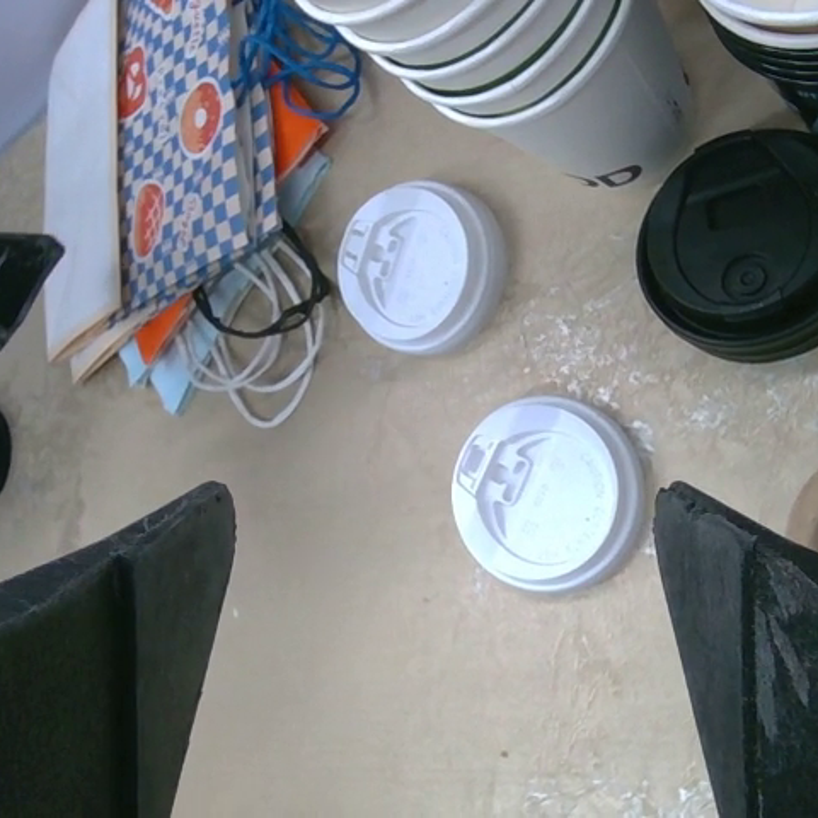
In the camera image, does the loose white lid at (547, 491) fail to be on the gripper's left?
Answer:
Yes
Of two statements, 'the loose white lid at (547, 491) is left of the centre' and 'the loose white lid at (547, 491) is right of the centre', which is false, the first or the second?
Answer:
The first
